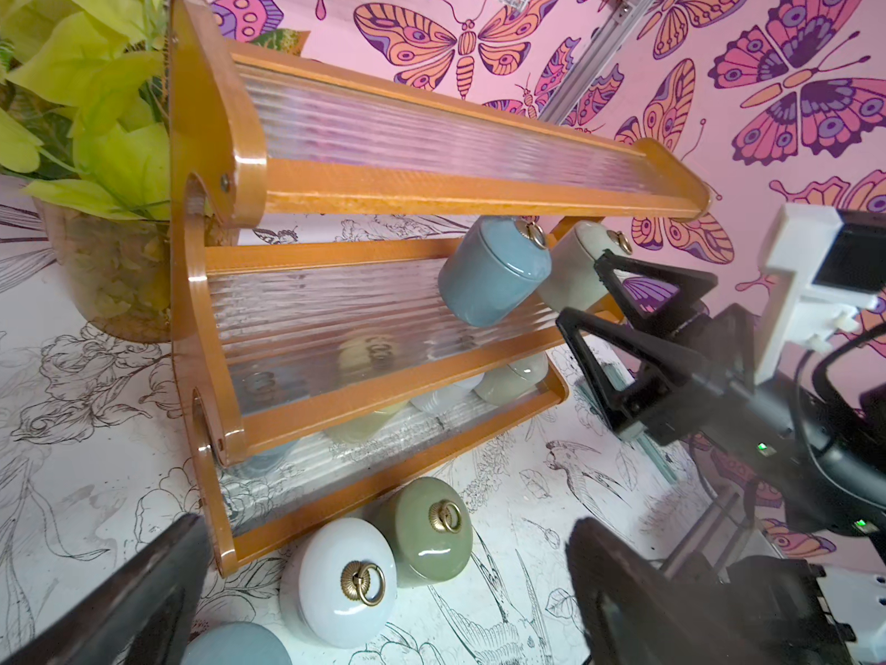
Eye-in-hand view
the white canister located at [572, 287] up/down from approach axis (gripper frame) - down: 2.3 inches
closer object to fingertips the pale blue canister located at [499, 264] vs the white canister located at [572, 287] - the pale blue canister
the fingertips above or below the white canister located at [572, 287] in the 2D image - below
